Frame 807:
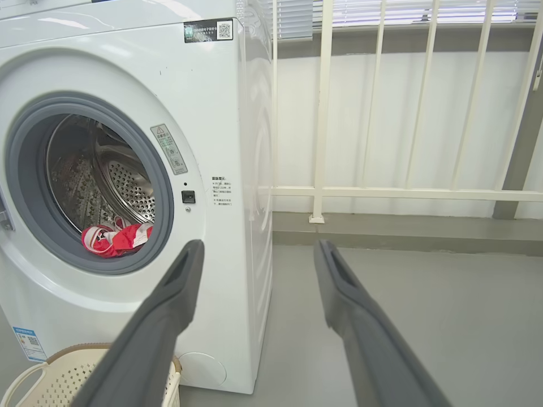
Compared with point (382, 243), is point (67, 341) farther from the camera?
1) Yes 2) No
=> 2
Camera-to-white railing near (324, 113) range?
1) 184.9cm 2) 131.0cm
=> 2
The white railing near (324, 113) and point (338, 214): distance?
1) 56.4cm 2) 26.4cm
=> 1
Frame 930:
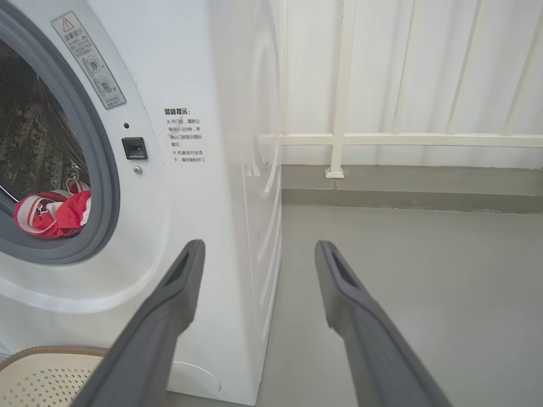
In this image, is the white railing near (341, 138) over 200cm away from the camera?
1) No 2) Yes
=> 1
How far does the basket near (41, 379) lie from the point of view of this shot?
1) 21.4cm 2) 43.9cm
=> 2
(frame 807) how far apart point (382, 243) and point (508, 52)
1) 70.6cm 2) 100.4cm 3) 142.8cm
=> 2
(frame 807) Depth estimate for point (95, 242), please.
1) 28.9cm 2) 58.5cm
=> 2
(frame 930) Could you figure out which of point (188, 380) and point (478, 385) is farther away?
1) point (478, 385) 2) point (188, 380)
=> 1
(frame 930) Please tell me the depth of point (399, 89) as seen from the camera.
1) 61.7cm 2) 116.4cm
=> 2
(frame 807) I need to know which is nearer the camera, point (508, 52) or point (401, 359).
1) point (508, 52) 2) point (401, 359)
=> 2
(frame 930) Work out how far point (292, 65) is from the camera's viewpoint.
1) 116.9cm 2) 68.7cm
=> 1
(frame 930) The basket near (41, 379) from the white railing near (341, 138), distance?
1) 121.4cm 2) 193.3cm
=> 1
